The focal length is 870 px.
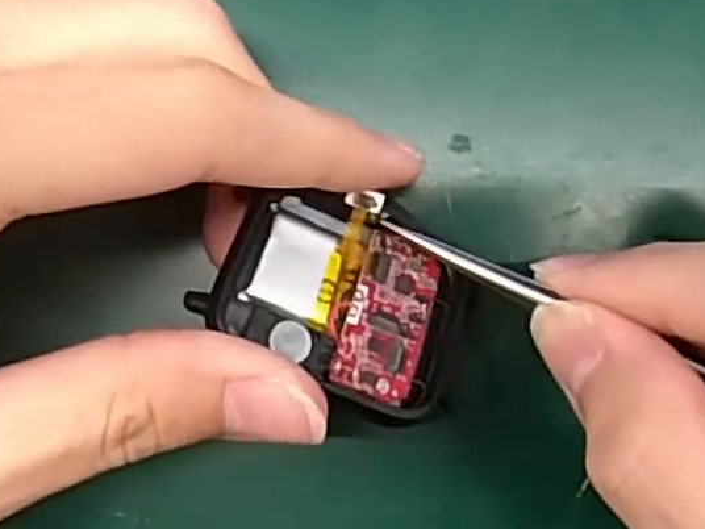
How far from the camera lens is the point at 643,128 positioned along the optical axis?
17.4cm

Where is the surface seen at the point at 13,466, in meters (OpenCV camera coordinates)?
(-0.048, 0.028, 0.132)

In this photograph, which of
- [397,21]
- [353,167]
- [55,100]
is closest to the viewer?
[55,100]

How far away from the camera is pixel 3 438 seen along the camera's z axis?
132 mm

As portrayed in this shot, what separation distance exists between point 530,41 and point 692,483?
9.2 centimetres

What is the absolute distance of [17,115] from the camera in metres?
0.115

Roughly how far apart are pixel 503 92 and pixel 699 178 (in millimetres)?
44

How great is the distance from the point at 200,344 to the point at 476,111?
0.075 metres

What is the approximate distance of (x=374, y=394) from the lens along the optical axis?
0.155 m

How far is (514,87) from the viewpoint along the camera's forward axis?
0.571 ft

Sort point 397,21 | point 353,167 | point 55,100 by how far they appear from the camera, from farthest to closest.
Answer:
point 397,21
point 353,167
point 55,100

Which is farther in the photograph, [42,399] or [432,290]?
[432,290]

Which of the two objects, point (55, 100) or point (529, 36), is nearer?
point (55, 100)

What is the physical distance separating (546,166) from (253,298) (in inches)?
2.60

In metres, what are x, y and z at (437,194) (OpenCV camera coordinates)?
(0.017, -0.014, 0.176)

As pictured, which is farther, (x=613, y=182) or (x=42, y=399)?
(x=613, y=182)

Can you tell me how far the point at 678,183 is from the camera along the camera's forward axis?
17.4cm

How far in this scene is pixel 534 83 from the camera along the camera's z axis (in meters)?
0.174

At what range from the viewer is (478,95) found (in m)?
0.174

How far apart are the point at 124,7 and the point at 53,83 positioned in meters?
0.024

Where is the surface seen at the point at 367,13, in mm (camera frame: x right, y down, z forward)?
(3, -51, 173)

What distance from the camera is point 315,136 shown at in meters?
0.143

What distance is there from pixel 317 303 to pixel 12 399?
5.0 cm
